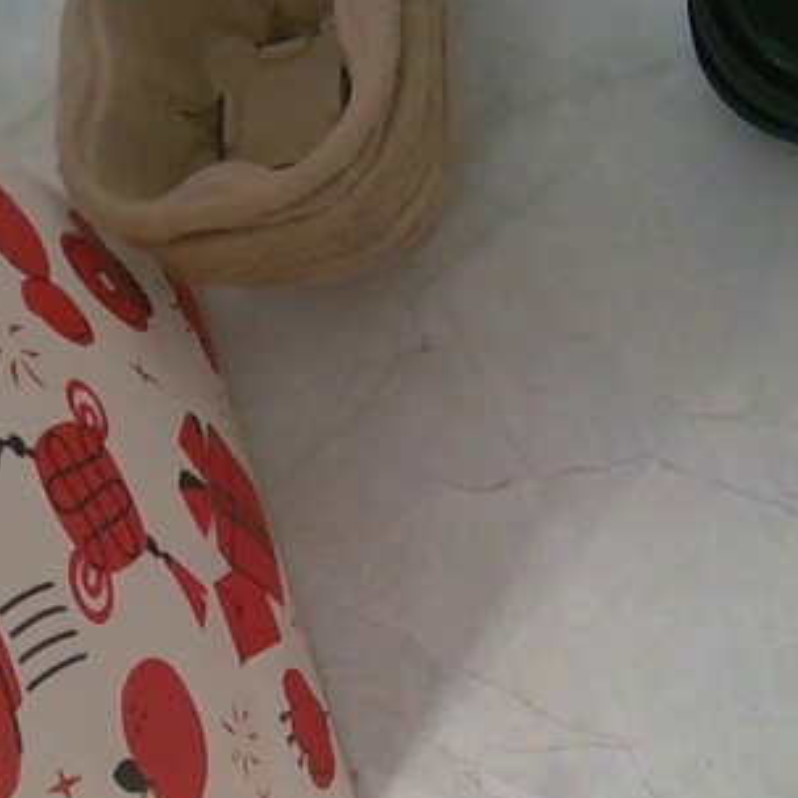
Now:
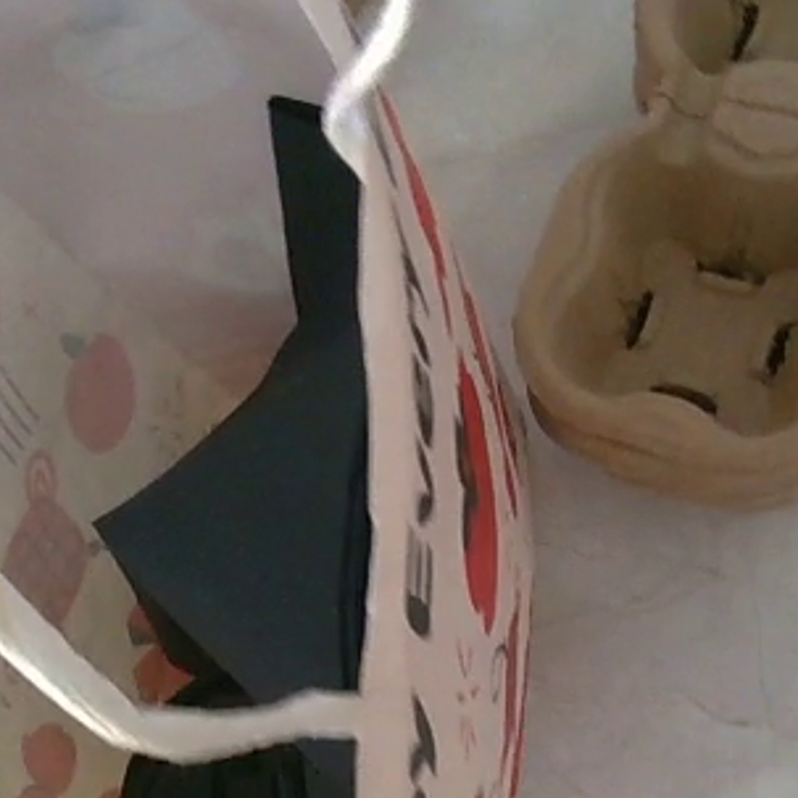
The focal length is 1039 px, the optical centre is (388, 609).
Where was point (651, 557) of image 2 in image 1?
[362, 362]
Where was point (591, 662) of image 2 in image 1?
[343, 492]
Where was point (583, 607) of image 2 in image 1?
[317, 442]
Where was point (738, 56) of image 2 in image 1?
out of view
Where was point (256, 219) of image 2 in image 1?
out of view
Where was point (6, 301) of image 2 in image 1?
out of view
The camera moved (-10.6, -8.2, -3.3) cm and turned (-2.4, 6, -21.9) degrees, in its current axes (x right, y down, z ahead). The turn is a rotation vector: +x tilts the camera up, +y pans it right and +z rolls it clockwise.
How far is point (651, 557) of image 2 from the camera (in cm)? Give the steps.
Match in image 1: (362, 362)
Lens distortion: small
Without the rotation = (362, 362) rotated by (2.4, -6, 21.9) degrees = (358, 303)
Shift in x = 358 - 651 = -293 px
Pixels from centre = 358 - 388 = -30 px
Depth = (focal length * move right - pixels from centre * move ahead) / shift = (1039 * (-10.6) - (-30) * (-3.3)) / (-293) = (-11013.4 - 99) / (-293) = -11112.4 / (-293) = 37.9 cm
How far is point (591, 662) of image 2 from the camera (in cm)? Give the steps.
Match in image 1: (343, 492)
Lens distortion: small
Without the rotation = (343, 492) rotated by (2.4, -6, 21.9) degrees = (291, 418)
Shift in x = 291 - 591 = -300 px
Pixels from centre = 291 - 388 = -97 px
Depth = (focal length * move right - pixels from centre * move ahead) / shift = (1039 * (-10.6) - (-97) * (-3.3)) / (-300) = (-11013.4 - 320.1) / (-300) = -11333.5 / (-300) = 37.8 cm
